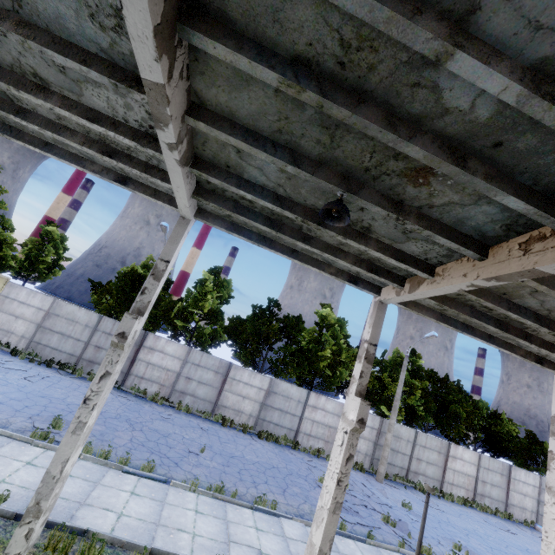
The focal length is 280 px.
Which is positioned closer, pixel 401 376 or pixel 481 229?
pixel 481 229

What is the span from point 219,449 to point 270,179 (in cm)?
1377

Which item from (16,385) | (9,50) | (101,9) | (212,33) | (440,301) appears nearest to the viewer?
(212,33)

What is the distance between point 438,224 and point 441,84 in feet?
8.01

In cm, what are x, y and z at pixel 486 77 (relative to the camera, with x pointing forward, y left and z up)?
(262, -198, 189)

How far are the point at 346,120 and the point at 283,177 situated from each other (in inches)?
76.1

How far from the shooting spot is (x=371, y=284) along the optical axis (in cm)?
809

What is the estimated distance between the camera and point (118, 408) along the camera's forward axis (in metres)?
14.3

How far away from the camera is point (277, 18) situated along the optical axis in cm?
299

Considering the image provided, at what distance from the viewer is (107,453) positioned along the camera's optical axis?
984 cm

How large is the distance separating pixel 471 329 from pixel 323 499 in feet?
21.0

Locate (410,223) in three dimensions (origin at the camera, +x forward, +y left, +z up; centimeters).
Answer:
(481, -231, 94)

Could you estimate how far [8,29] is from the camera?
394 cm

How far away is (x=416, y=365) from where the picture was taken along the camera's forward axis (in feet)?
85.9

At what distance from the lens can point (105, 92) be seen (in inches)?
189

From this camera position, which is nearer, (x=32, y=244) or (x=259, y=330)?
(x=259, y=330)

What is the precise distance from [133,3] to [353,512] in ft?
55.6

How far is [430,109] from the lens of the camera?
332 cm

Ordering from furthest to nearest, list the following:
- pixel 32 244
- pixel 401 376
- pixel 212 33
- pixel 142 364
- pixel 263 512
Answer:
pixel 32 244, pixel 401 376, pixel 142 364, pixel 263 512, pixel 212 33

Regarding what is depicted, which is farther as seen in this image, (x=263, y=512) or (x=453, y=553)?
(x=453, y=553)

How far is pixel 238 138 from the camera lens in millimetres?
4391

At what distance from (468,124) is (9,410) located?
611 inches

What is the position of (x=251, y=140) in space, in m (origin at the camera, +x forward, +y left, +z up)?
(4.43, 0.42, 2.19)
